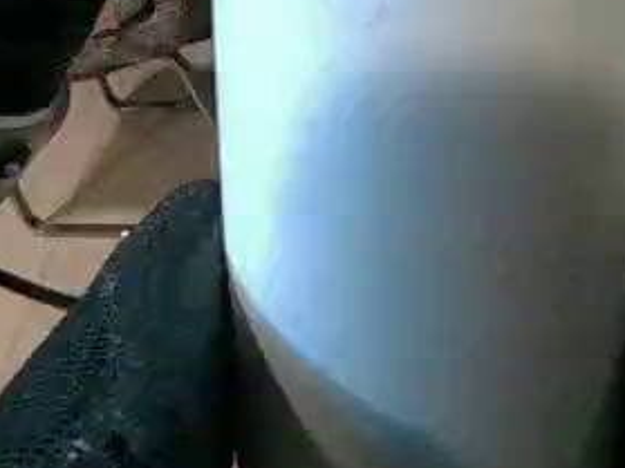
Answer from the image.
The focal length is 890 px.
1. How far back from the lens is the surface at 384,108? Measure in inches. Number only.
2.7
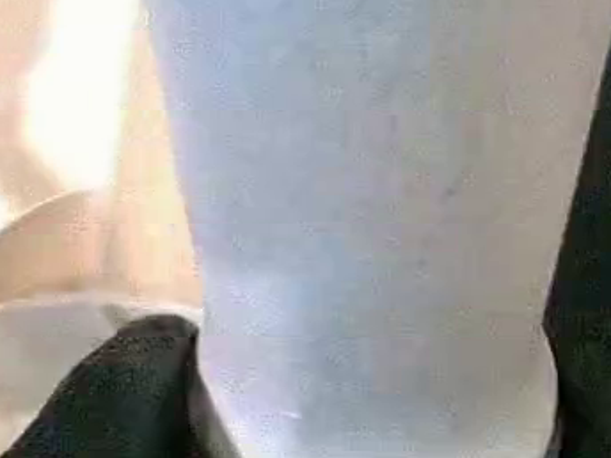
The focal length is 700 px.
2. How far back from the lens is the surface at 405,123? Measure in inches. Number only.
2.2
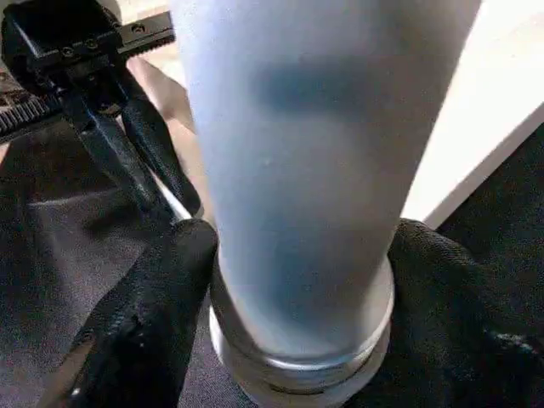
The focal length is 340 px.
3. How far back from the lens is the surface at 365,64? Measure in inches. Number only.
1.9
